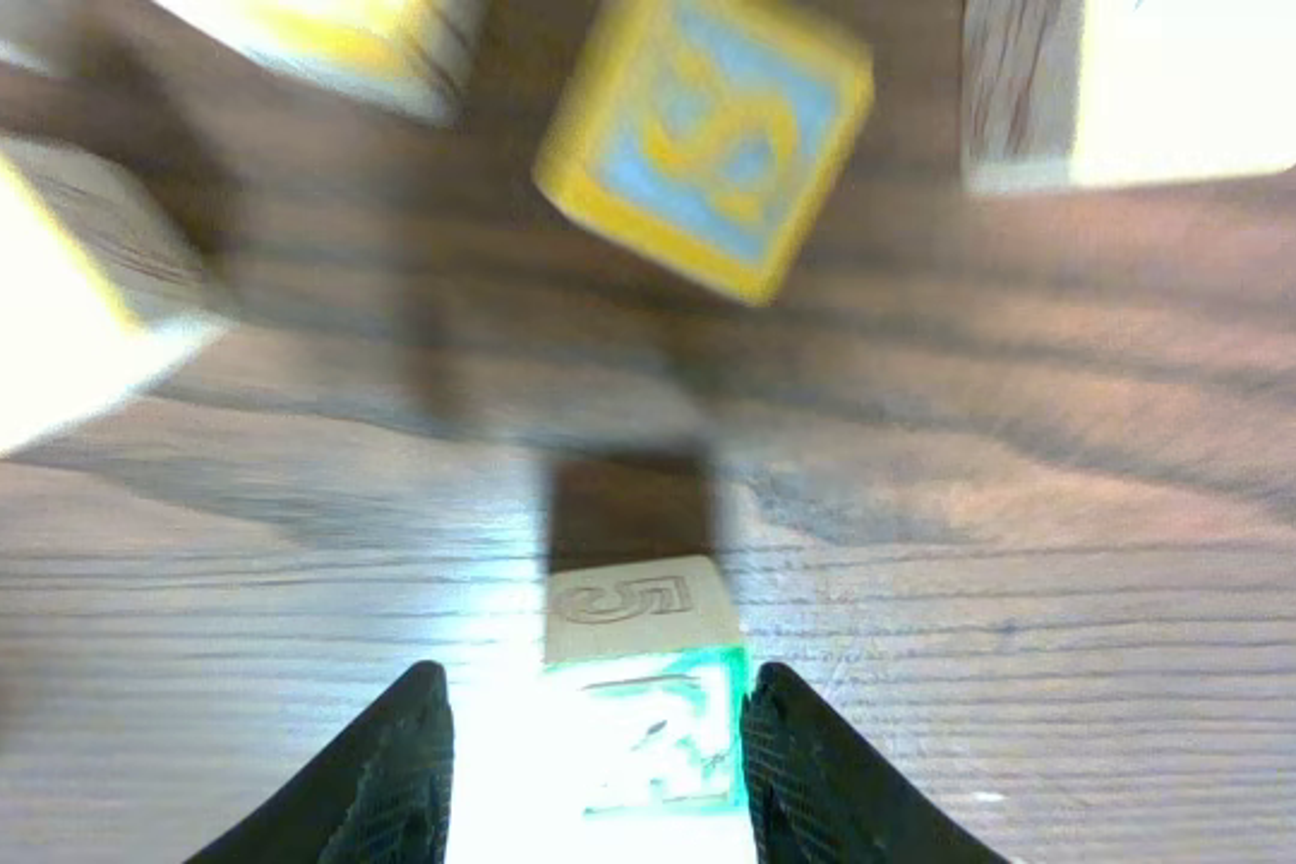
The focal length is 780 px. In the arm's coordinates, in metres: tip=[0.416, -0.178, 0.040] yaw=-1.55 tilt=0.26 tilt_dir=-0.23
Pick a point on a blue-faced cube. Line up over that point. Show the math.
Blue-faced cube: at (642, 646)
Spot straight below the gripper: (578, 657)
Offset right in the picture ≈ 0.009 m
Offset up in the picture ≈ 0.001 m
Picture right, in the arm's axes = (cos(yaw), sin(yaw)) = (cos(-1.55), sin(-1.55)) = (0.021, -1.000)
Picture up, in the arm's axes = (-sin(yaw), cos(yaw)) = (1.000, 0.021)
Move = offset right × picture right + offset up × picture up = 0.009 × (0.021, -1.000) + 0.001 × (1.000, 0.021) = (0.001, -0.009) m
New position = tip + move = (0.416, -0.178) + (0.001, -0.009) = (0.417, -0.187) m
Distance to move = √(0.001² + (-0.009)²) = 0.009 m
Lined up already (within 0.02 m)? 0.009 < 0.02, so yes
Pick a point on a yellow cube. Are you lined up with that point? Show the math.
Yellow cube: at (18, 296)
Spot straight below the gripper: (578, 657)
Offset right in the picture ≈ -0.067 m
Offset up in the picture ≈ 0.048 m
Picture right, in the arm's axes = (cos(yaw), sin(yaw)) = (cos(-1.55), sin(-1.55)) = (0.021, -1.000)
Picture up, in the arm's axes = (-sin(yaw), cos(yaw)) = (1.000, 0.021)
Move = offset right × picture right + offset up × picture up = -0.067 × (0.021, -1.000) + 0.048 × (1.000, 0.021) = (0.047, 0.068) m
New position = tip + move = (0.416, -0.178) + (0.047, 0.068) = (0.463, -0.110) m
Distance to move = √(0.047² + 0.068²) = 0.083 m
Lined up (within 0.02 m)? 0.083 ≥ 0.02, so no
